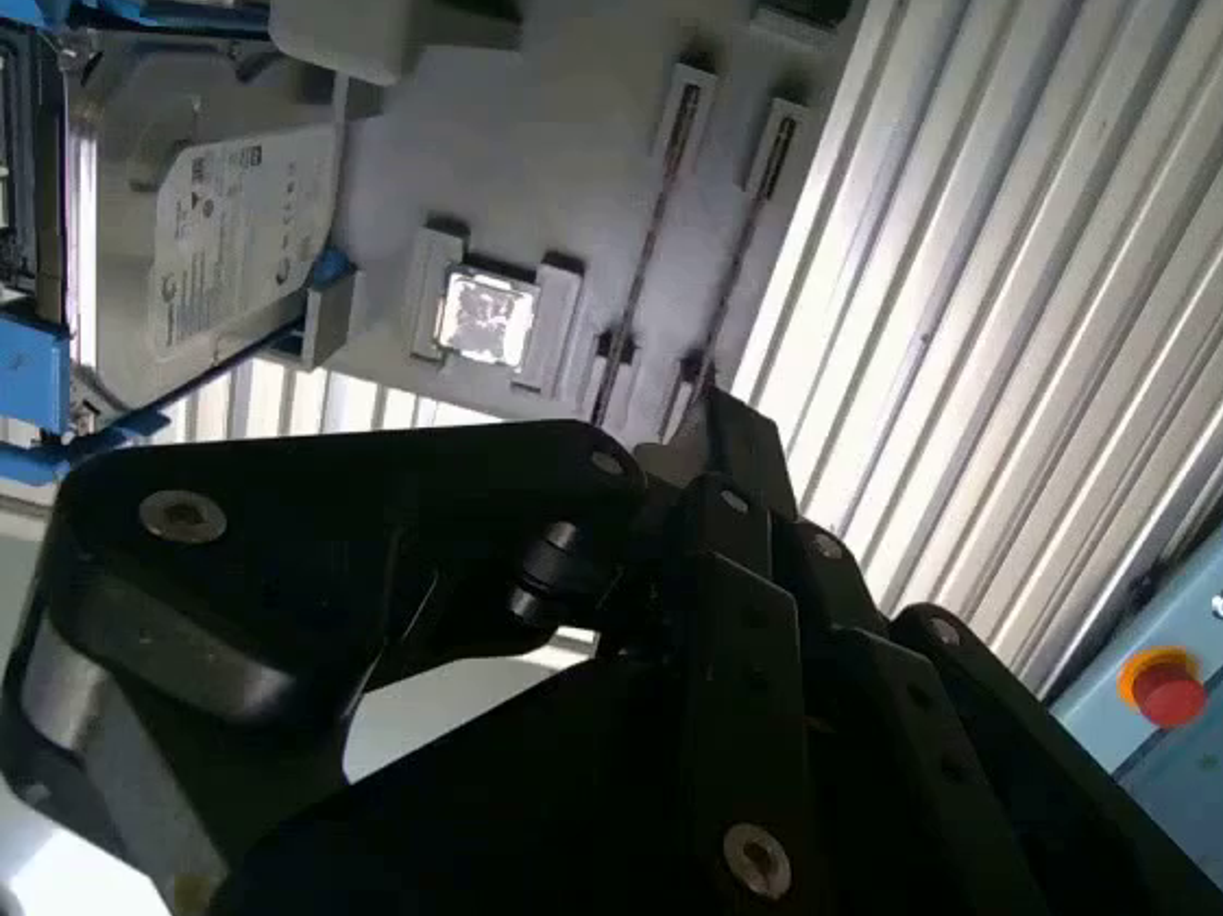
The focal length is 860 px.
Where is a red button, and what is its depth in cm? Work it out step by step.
Pixel: (1169, 698)
Opposite edges: (1143, 670), (1191, 718)
Size in the image = sqrt((1191 - 1143)**2 + (718 - 670)**2) = 68 px
Physical size ~ 3.2 cm
Distance = focal length * physical size / size in the image = 860 * 3.2 / 68 = 40.5 cm
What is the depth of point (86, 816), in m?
0.07
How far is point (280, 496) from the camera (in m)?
0.08
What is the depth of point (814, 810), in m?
0.07
